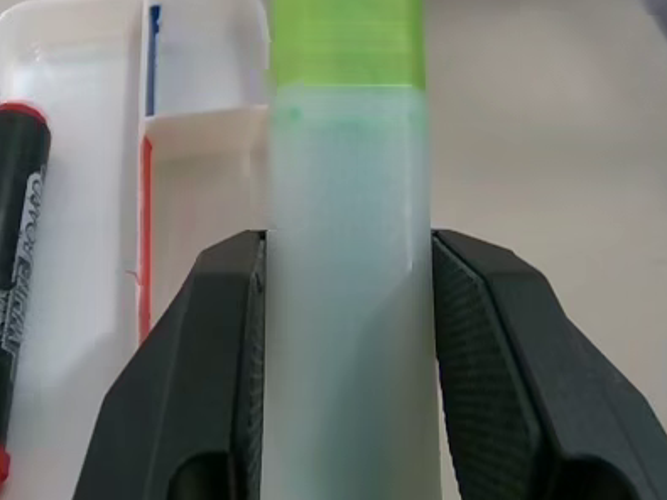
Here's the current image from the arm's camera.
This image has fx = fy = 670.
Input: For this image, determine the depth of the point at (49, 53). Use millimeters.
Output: 214 millimeters
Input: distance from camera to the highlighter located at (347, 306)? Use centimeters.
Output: 9.0 centimeters
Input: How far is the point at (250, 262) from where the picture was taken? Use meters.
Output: 0.087 meters
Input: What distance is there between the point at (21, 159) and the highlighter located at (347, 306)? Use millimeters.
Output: 121 millimeters
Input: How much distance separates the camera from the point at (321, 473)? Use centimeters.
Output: 8.5 centimeters
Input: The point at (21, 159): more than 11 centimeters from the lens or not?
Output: yep
